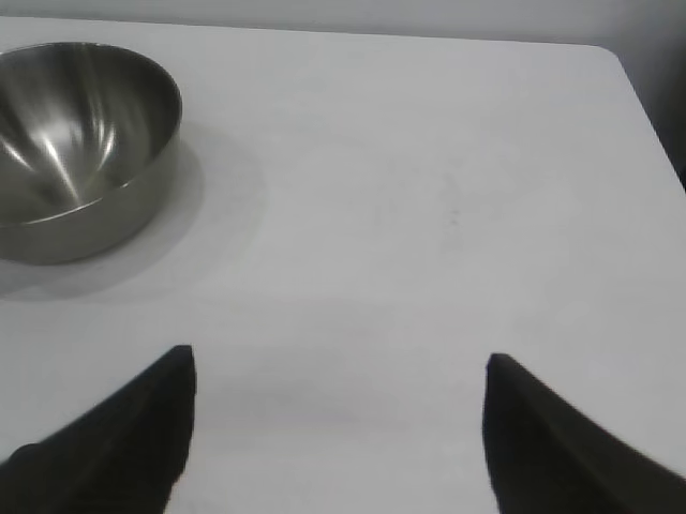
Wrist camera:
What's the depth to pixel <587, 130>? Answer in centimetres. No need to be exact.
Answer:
54 cm
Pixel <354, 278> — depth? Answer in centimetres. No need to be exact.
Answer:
42 cm
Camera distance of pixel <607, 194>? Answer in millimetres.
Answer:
482 mm
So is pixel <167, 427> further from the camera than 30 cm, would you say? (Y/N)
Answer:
N
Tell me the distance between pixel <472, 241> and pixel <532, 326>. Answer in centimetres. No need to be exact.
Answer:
9 cm
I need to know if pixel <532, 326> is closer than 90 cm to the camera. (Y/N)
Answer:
Y
